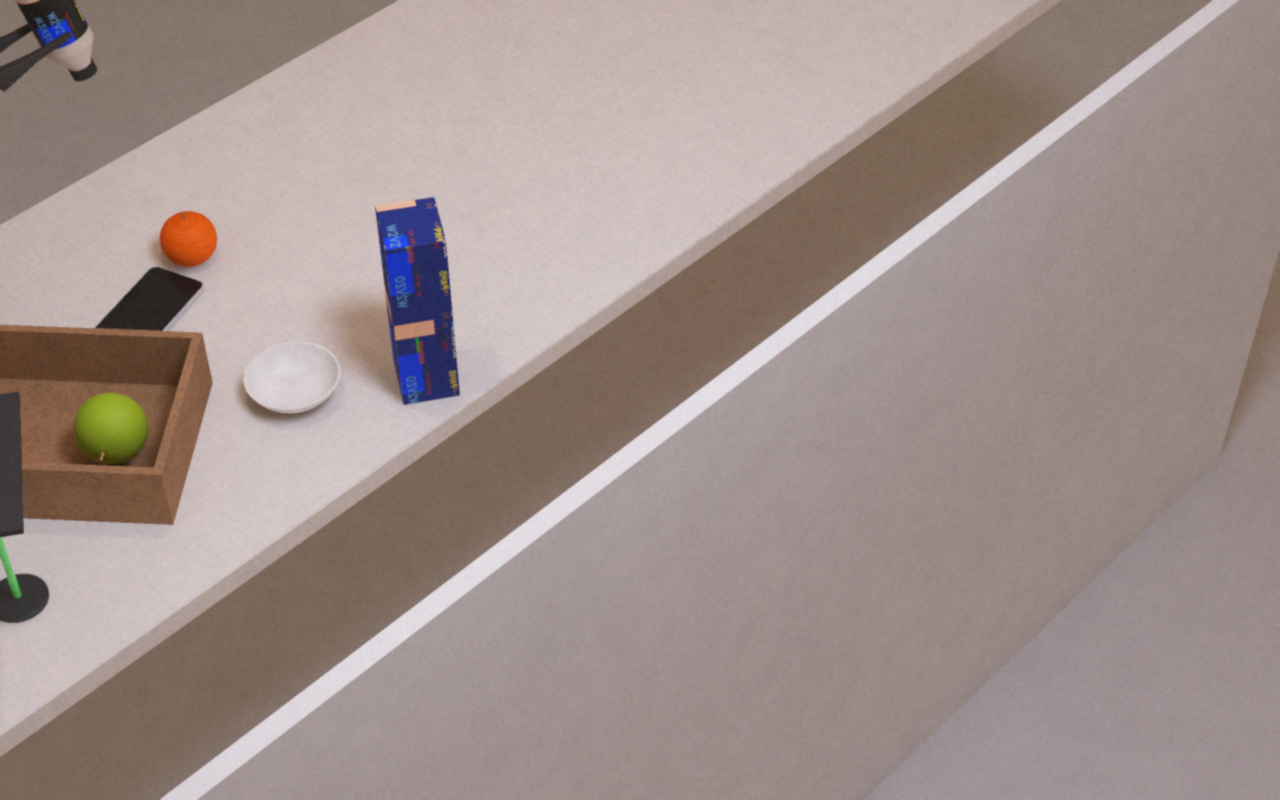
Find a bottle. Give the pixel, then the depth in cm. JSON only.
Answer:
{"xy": [55, 25], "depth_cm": 235.2}

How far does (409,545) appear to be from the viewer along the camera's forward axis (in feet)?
10.017

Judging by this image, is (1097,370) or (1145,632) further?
(1145,632)

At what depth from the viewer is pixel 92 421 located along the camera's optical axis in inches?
83.23

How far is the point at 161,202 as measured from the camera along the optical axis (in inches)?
96.63

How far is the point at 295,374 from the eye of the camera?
2253 millimetres

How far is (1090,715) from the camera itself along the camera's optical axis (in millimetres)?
2844

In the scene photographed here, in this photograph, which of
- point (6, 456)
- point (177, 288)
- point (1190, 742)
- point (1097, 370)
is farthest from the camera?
point (1190, 742)

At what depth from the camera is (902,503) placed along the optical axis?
7.631 feet

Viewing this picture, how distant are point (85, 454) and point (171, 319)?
0.226m

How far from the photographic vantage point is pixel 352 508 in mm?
3103

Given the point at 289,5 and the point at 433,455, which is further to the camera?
the point at 289,5

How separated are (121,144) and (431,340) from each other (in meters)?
1.717

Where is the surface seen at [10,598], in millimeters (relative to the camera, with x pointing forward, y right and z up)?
(2036, -608, -192)

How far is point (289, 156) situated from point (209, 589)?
0.658 metres

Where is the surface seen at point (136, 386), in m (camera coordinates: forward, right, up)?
(2.242, -0.536, 0.014)

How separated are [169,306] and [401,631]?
75.9cm

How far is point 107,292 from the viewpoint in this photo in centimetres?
234.8
